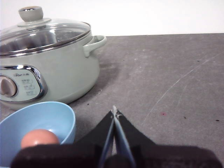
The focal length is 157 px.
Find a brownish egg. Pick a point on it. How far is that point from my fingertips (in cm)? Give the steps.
Where the fingertips would meet: pixel (114, 113), depth ≈ 13.4 cm
Brownish egg: pixel (39, 138), depth ≈ 23.2 cm
Ahead = object depth - fingertip depth = 23.2 - 13.4 = 9.8 cm
Right of the fingertips ≈ -11.0 cm
Down from the fingertips ≈ 5.4 cm
Total distance = √(ahead² + right² + down²) = √(9.8² + (-11.0)² + 5.4²) = 15.7 cm
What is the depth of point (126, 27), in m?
0.763
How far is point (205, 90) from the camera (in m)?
0.350
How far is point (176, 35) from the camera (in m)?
0.701
